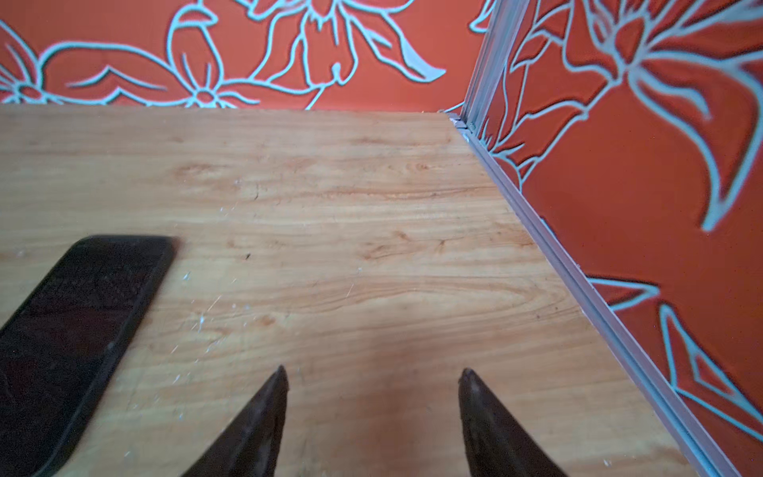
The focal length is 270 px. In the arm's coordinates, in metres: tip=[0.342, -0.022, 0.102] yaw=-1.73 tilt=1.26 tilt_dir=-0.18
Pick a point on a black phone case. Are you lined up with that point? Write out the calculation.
Black phone case: pixel (86, 408)
Where the gripper would land, going straight down: (360, 438)
Gap right in the image ≈ -0.155 m
Gap up in the image ≈ 0.012 m
Image right, in the arm's axes = (cos(yaw), sin(yaw)) = (cos(-1.73), sin(-1.73)) = (-0.159, -0.987)
Image up, in the arm's axes = (-sin(yaw), cos(yaw)) = (0.987, -0.159)
Move = gap right × image right + gap up × image up = -0.155 × (-0.159, -0.987) + 0.012 × (0.987, -0.159) = (0.036, 0.151) m
New position = tip + move = (0.342, -0.022) + (0.036, 0.151) = (0.378, 0.129) m
Length of the move = √(0.036² + 0.151²) = 0.155 m
Lined up (within 0.02 m)? 0.155 ≥ 0.02, so no
